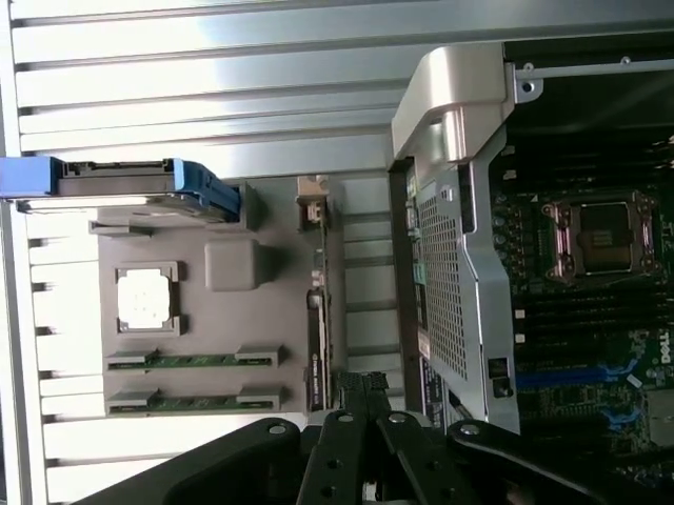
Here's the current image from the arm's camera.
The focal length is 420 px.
The spot at pixel (648,395) sits 354mm from the camera.
The distance from the camera to the spot at pixel (347,172) is 371mm.
The depth of the spot at pixel (391,249) is 370mm.
The spot at pixel (558,367) lies at roughly 354mm from the camera.
